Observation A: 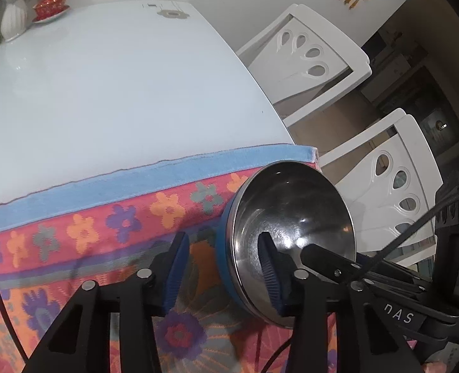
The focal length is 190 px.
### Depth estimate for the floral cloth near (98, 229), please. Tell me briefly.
Roughly 12.4 centimetres.

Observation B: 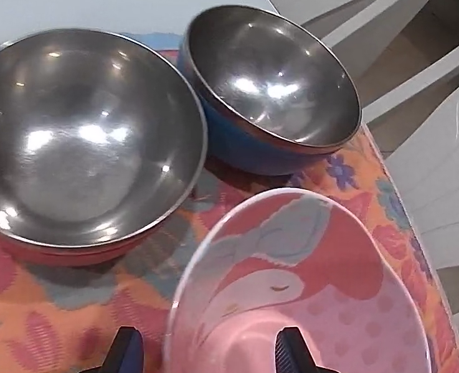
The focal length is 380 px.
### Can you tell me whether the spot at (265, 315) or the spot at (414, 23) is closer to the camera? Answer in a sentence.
That's the spot at (265, 315).

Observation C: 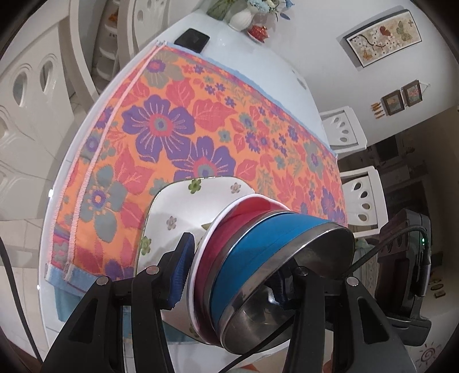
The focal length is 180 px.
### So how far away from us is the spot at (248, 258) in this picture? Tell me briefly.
Estimated at 8.6 centimetres.

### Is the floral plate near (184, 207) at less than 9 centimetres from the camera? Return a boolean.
false

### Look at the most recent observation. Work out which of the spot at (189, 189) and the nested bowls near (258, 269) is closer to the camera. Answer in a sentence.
The nested bowls near (258, 269) are closer.

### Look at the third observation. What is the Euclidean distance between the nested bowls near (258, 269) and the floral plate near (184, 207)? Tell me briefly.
Roughly 12.5 centimetres in a straight line.

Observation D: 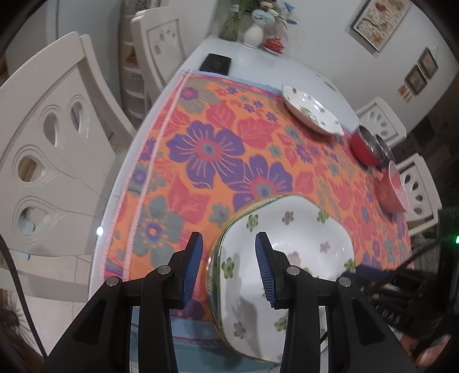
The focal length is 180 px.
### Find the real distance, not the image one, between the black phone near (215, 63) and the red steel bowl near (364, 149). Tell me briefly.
Roughly 46.6 centimetres.

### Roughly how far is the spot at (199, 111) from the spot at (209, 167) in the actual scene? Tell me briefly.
Roughly 11.9 centimetres in a straight line.

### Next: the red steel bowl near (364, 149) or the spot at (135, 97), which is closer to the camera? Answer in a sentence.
I'd say the red steel bowl near (364, 149).

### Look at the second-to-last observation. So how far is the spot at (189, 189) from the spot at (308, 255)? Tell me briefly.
About 13.5 centimetres, straight-line.

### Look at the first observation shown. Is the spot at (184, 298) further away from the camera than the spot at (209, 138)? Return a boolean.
false

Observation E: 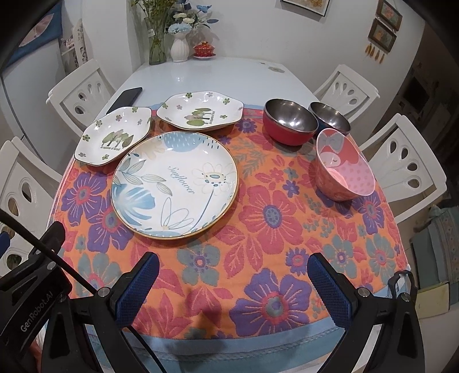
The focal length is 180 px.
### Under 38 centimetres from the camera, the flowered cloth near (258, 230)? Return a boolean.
true

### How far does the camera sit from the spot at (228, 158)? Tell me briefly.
About 28.0 centimetres from the camera.

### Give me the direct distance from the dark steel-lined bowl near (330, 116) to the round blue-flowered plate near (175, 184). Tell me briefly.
41.8 centimetres or so.

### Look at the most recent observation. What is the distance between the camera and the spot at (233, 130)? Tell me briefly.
Looks like 35.5 centimetres.

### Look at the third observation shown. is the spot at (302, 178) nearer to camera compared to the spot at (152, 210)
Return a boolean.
false

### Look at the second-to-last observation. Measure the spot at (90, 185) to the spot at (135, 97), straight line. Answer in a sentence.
That's roughly 91.7 centimetres.

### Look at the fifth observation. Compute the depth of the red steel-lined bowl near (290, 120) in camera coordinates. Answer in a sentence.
That's 35.1 centimetres.

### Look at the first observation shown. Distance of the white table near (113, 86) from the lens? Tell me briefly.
Around 18.8 centimetres.

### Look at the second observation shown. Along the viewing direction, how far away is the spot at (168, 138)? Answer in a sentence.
I'd estimate 18.2 centimetres.

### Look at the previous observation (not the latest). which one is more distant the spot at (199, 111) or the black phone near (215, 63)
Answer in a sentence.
The black phone near (215, 63), it's more distant.

